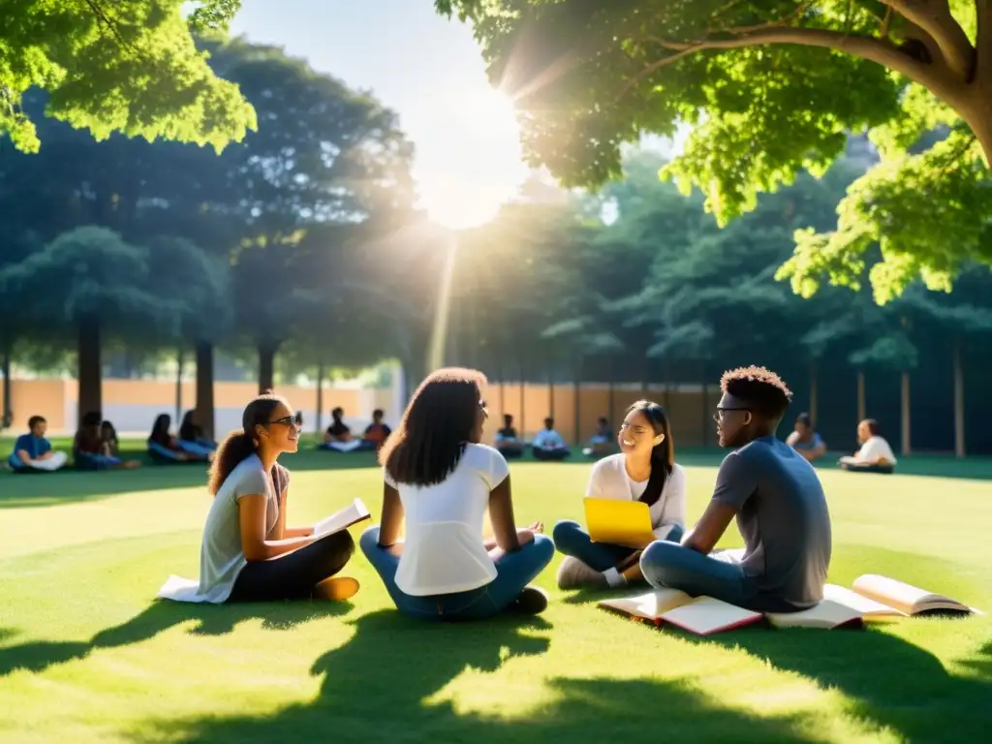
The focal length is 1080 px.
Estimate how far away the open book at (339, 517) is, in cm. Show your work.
Edges: (312, 533), (367, 508)
Physical size: about 40.5 cm
Apparent size = sqrt((367 - 312)^2 + (533 - 508)^2) = 60 px
Distance = focal length * physical size / apparent size = 1080 * 40.5 / 60 = 729.0 cm
